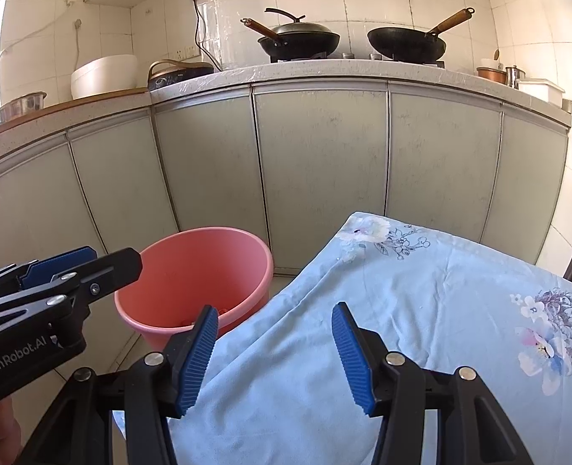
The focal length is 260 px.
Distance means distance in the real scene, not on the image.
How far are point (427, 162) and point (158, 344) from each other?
31.01 inches

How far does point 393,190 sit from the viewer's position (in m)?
0.744

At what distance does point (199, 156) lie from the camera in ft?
2.673

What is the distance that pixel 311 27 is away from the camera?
28.25 inches

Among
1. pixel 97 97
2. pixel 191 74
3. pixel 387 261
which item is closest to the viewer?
pixel 387 261

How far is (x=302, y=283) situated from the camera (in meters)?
0.291

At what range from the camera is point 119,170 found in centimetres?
64.8

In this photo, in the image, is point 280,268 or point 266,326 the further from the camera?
point 280,268

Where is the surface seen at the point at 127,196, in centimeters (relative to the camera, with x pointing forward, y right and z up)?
(69.2, -49.2, 11.8)

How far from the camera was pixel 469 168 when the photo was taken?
2.110 feet

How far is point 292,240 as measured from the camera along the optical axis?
91.2 cm

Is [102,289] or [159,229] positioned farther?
[159,229]

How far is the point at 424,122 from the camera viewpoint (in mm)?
619

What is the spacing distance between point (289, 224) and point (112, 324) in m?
0.670

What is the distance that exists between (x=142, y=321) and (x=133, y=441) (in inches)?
13.41

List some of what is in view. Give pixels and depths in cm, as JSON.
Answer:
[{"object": "bucket", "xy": [188, 276], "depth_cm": 42.6}, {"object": "cloth", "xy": [421, 301], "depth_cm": 25.6}]

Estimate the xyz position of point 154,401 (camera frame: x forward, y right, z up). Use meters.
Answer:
(0.054, -0.036, -0.047)

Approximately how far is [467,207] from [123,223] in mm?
1103
